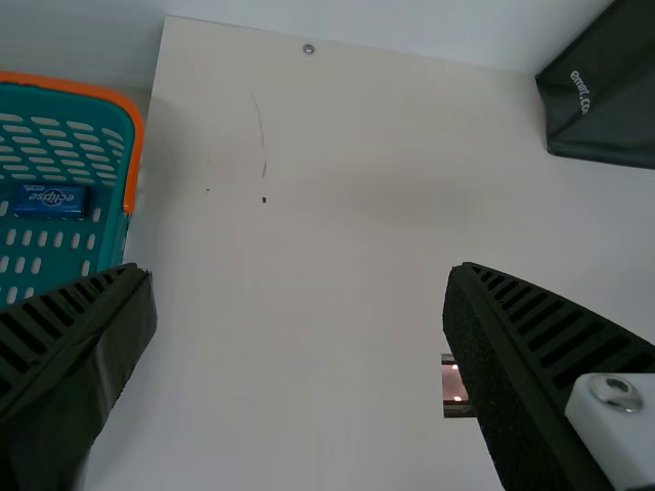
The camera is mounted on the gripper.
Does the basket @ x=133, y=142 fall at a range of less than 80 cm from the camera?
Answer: Yes
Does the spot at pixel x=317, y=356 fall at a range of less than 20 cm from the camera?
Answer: No
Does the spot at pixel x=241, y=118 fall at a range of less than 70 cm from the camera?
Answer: Yes
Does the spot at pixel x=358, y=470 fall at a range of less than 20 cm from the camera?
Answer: No
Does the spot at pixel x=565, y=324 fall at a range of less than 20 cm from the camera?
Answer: Yes
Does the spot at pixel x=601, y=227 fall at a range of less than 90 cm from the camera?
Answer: Yes
